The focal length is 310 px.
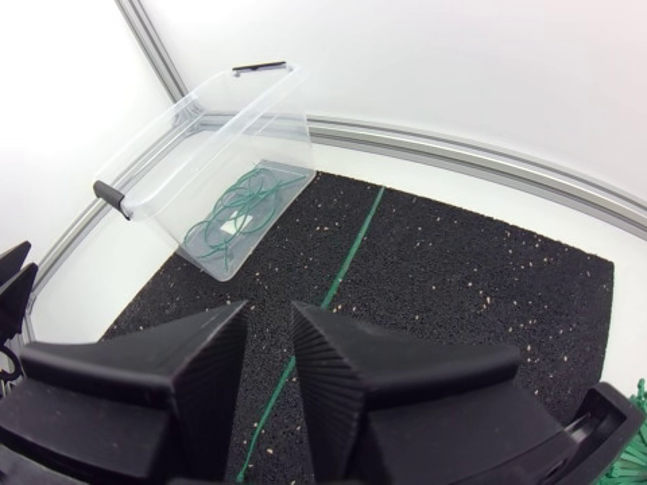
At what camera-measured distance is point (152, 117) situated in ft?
2.233

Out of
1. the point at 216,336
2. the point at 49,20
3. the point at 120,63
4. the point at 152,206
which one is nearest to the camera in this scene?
the point at 216,336

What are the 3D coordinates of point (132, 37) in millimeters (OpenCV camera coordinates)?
(-463, -528, 536)

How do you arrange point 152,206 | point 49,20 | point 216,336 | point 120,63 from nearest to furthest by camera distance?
point 216,336 < point 152,206 < point 49,20 < point 120,63

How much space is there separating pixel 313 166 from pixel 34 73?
26.28 inches

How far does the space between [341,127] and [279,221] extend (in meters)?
0.210

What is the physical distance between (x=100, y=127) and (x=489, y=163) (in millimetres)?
821

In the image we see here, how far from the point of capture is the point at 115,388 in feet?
0.108

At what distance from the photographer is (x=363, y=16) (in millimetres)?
351

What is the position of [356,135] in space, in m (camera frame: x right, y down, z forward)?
(0.060, -0.179, 0.496)

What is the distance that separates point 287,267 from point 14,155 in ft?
2.191

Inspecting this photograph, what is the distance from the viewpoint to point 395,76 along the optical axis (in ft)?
1.348

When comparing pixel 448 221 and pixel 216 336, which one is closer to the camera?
pixel 216 336

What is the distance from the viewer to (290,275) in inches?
14.68

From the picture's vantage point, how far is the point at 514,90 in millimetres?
318

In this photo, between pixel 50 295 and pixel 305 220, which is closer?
pixel 305 220

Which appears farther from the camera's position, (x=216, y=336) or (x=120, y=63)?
(x=120, y=63)

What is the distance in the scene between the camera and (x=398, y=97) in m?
0.441

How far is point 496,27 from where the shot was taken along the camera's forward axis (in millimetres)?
263

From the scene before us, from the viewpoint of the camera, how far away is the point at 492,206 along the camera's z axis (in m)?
0.376

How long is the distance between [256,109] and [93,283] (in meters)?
0.466

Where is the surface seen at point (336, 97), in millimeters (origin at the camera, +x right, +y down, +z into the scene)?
(30, -257, 506)

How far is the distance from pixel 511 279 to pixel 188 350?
0.344 m
